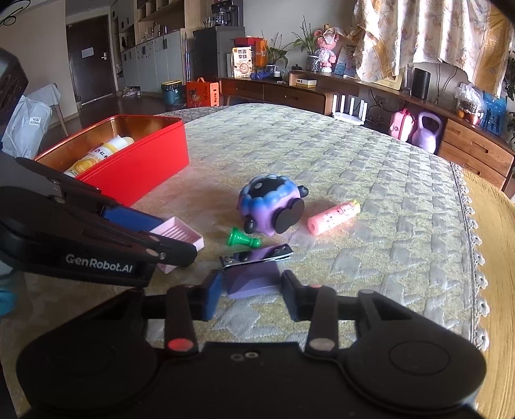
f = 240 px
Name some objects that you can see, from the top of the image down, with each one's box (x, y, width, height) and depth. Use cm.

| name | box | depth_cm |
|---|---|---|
| orange bag | [254, 38, 13, 29] | 194.7 |
| black speaker | [411, 68, 20, 32] | 113.7 |
| orange bag | [186, 77, 33, 31] | 216.4 |
| pink backpack | [389, 108, 26, 34] | 119.1 |
| purple kettlebell | [411, 112, 32, 42] | 111.9 |
| red box | [35, 115, 154, 91] | 25.6 |
| purple and blue toy | [237, 174, 72, 63] | 17.6 |
| pink tube | [307, 199, 53, 36] | 20.2 |
| green plastic pawn | [227, 227, 34, 21] | 19.1 |
| silver nail clipper | [219, 244, 75, 25] | 18.6 |

